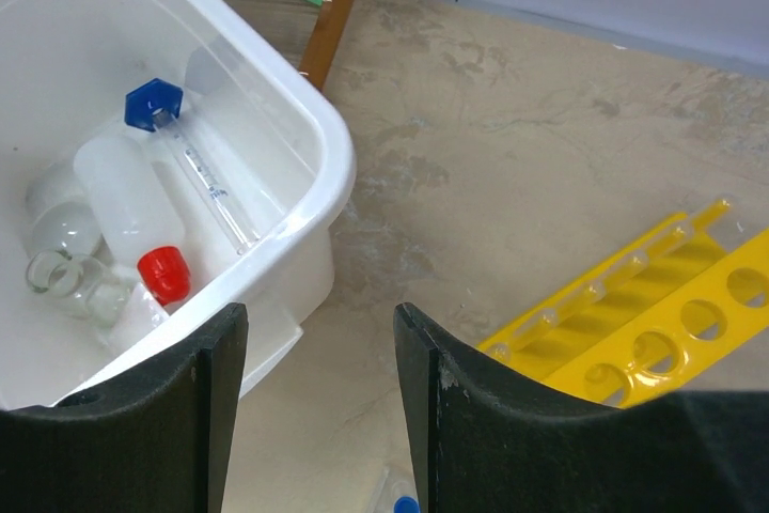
<question>Estimate the translucent bottle located at <75, 282>'s real width, not how big it looks in the image.
Options: 5 centimetres | 3 centimetres | 7 centimetres</question>
<answer>5 centimetres</answer>
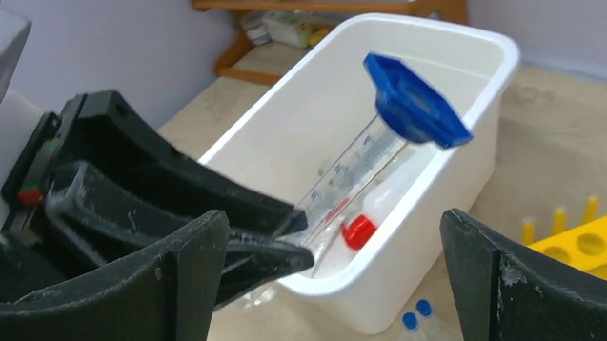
<question>Estimate the blue lid located at <418, 114>'s real width, not how big it looks in the image. A rough figure will do.</question>
<answer>2 centimetres</answer>
